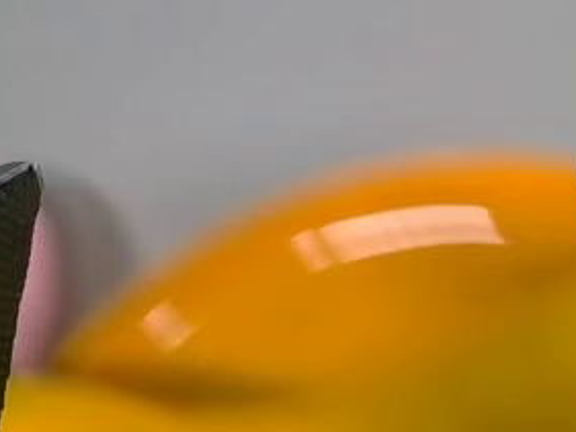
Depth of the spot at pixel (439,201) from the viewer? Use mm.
196 millimeters

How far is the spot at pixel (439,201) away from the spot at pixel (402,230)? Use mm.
12 millimeters

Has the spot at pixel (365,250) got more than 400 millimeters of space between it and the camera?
no

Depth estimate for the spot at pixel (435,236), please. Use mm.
196 millimeters

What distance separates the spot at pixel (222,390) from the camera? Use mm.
202 millimeters

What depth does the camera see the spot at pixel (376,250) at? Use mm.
203 millimeters

